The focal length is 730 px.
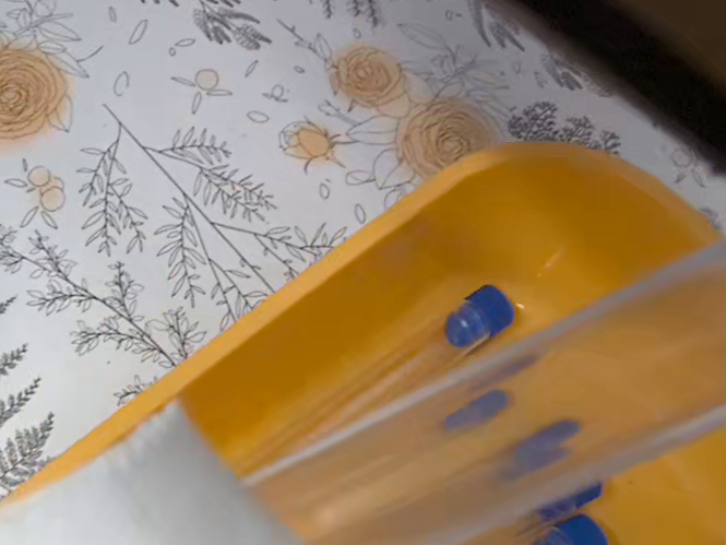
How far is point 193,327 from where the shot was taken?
253 millimetres

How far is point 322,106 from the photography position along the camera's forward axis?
0.30m

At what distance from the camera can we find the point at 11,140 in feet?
0.88

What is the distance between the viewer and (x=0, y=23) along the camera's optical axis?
28.9cm

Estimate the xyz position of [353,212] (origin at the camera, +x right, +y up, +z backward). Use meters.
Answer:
(-0.006, 0.020, -0.286)

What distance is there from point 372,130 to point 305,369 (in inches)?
4.29

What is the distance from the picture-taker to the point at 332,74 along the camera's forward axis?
0.31m

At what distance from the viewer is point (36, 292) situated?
245 mm

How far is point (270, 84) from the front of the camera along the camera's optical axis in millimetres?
303

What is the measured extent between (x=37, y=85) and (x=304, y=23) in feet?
0.36

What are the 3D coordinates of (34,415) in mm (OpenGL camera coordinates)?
(-110, -44, -227)

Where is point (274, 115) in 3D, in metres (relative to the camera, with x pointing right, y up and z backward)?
(-0.037, 0.056, -0.297)

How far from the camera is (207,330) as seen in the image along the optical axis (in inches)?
10.00

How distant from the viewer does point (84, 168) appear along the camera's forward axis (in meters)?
0.27
